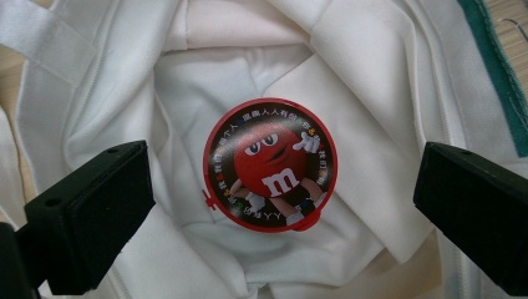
### Say the depth of the white cloth tote bag.
16 cm or so.

### Tell me if the round red-rimmed candy tin is wider than 10 cm.
No

### Checking: how far is the round red-rimmed candy tin from my camera right now?
It's about 13 cm away.

